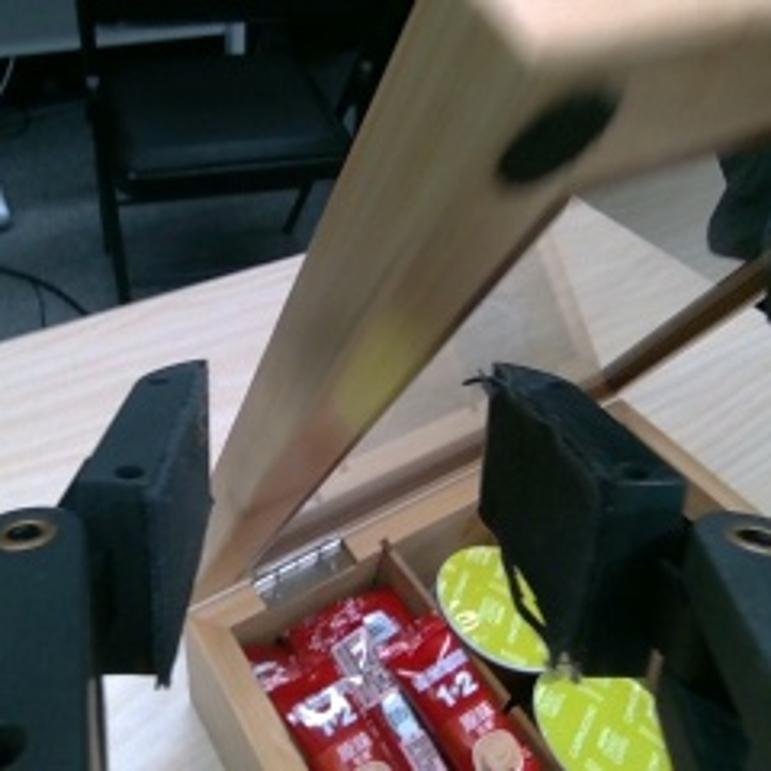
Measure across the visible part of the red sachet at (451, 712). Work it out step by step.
True span ≈ 2.4 cm
Edges: (427, 728), (489, 688)
Span in pixels = √((489 - 427)² + (728 - 688)²) = 74 px
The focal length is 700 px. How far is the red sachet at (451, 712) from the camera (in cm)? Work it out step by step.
Depth = focal length · true span / span in pixels = 700 · 2.4 / 74 = 22.7 cm
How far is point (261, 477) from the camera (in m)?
0.140
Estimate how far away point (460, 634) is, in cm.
23.9
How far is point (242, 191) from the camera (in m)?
1.150
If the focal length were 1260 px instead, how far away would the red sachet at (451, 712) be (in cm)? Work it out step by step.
Depth = focal length · true span / span in pixels = 1260 · 2.4 / 74 = 40.9 cm
